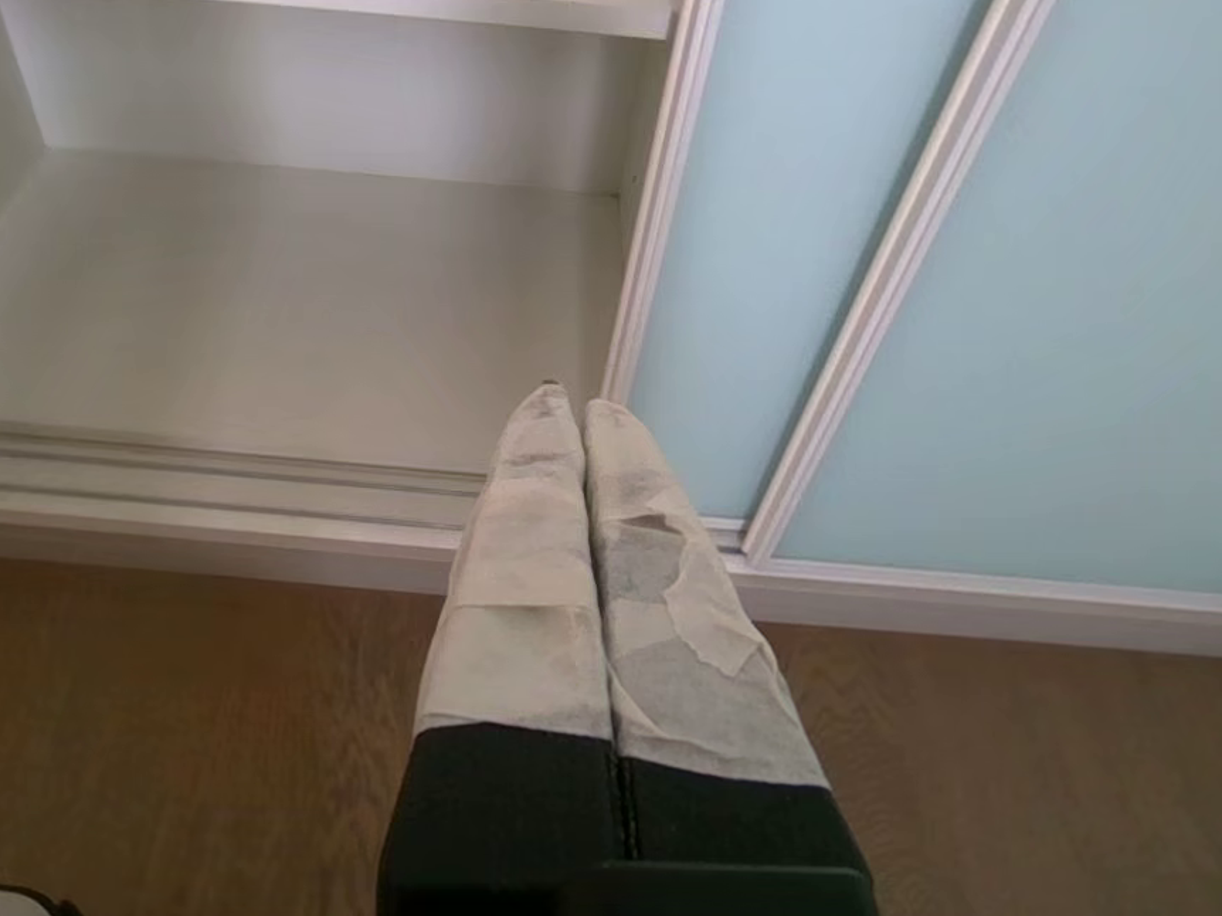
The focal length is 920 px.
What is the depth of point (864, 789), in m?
0.79
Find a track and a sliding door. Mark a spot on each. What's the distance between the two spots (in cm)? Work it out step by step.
Track: pixel (145, 477), depth ~ 85.2 cm
Sliding door: pixel (783, 246), depth ~ 60.0 cm
Difference in the image plane ~ 53.7 cm
Depth difference = 85.2 - 60.0 = 25.2 cm
Straight-line distance = sqrt(difference in the image plane**2 + depth difference**2) = sqrt(53.7**2 + 25.2**2) = 59.3 cm
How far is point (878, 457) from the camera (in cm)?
70.8
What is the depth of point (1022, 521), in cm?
76.0
